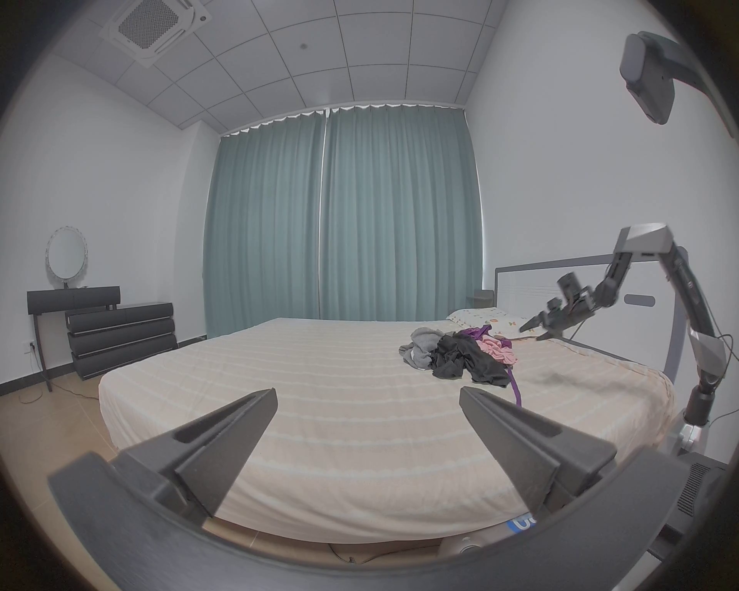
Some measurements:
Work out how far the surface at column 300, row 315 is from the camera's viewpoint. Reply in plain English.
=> The range from the camera to the surface at column 300, row 315 is 2.048 m.
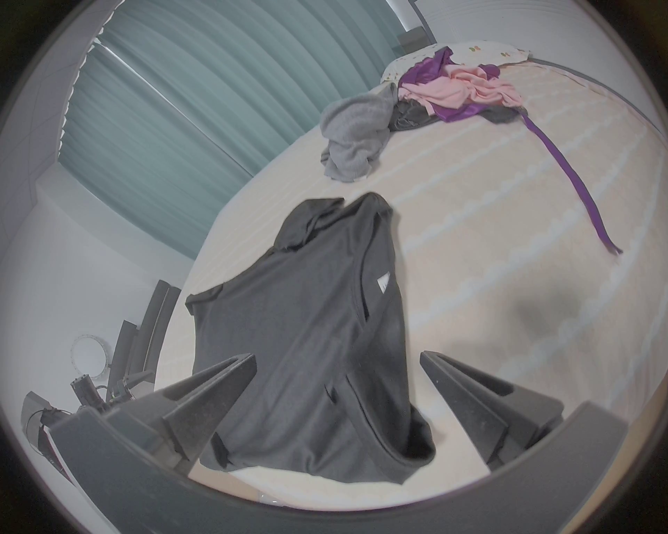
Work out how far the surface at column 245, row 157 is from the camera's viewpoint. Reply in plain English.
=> The range from the camera to the surface at column 245, row 157 is 1.298 m.
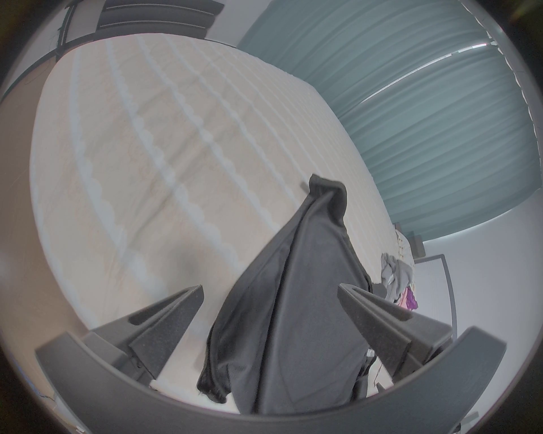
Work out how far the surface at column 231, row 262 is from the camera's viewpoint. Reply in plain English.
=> The range from the camera to the surface at column 231, row 262 is 0.153 m.
